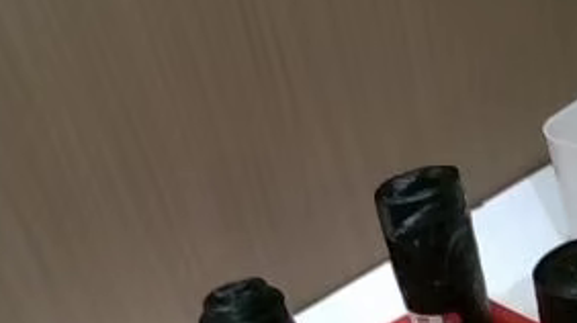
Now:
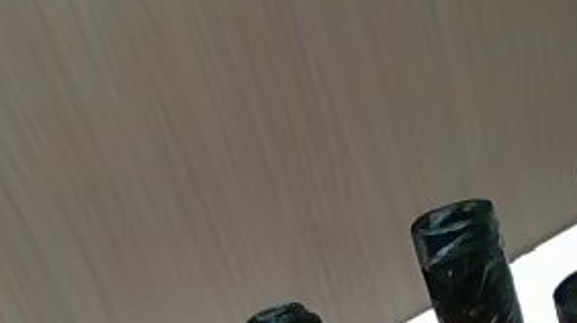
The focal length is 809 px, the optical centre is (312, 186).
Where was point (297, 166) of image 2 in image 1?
[246, 122]
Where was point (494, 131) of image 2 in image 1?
[446, 85]
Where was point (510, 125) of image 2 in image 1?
[462, 79]
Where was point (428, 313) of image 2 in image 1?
[383, 273]
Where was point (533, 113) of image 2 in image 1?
[485, 66]
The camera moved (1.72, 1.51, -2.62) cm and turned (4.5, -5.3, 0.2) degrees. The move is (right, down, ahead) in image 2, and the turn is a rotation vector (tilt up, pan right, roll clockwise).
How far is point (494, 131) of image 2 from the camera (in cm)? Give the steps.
Match in image 1: (446, 85)
Lens distortion: small
Corrected for the turn = (446, 85) rotated by (-4.5, 5.3, -0.2) degrees = (523, 147)
Disparity in x = 523 - 494 = 29 px
Pixels from centre = 523 - 312 = 211 px
Depth = (focal length * move right - pixels from centre * move ahead) / disparity = (809 * 1.72 - 211 * (-2.62)) / 29 = (1391.48 - (-552.82)) / 29 = 1944.3 / 29 = 67.0 cm
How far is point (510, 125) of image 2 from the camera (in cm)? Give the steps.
Match in image 1: (462, 79)
Lens distortion: small
Corrected for the turn = (462, 79) rotated by (-4.5, 5.3, -0.2) degrees = (539, 141)
Disparity in x = 539 - 510 = 29 px
Pixels from centre = 539 - 312 = 227 px
Depth = (focal length * move right - pixels from centre * move ahead) / disparity = (809 * 1.72 - 227 * (-2.62)) / 29 = (1391.48 - (-594.74)) / 29 = 1986.22 / 29 = 68.5 cm
